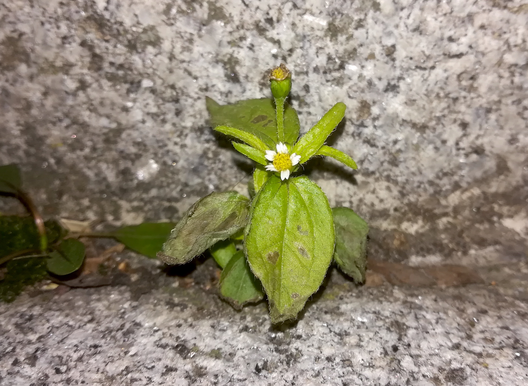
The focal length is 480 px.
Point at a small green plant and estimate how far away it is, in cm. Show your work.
Location: (272, 209)
Edge pixels: (272, 321), (276, 68)
Size in pixels = √((276 - 272)² + (321 - 68)²) = 253 px
Actual size ≈ 4.5 cm
Distance = focal length · actual size / size in pixels = 480 · 4.5 / 253 = 8.5 cm
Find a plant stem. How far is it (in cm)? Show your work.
Location: (35, 218)
Edge pixels: (19, 189), (47, 248)
Size in pixels = √((47 - 19)² + (248 - 189)²) = 65 px
Actual size ≈ 1.4 cm
Distance = focal length · actual size / size in pixels = 480 · 1.4 / 65 = 10.3 cm
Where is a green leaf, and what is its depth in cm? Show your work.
Location: (289, 242)
Edge pixels: (285, 319), (292, 178)
Size in pixels = √((292 - 285)² + (319 - 178)²) = 141 px
Actual size ≈ 2.4 cm
Distance = focal length · actual size / size in pixels = 480 · 2.4 / 141 = 8.2 cm
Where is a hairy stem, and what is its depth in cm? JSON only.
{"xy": [280, 118], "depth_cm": 8.5}
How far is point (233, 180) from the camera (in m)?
0.11
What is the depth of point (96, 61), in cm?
9.3
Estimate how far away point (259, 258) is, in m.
0.08
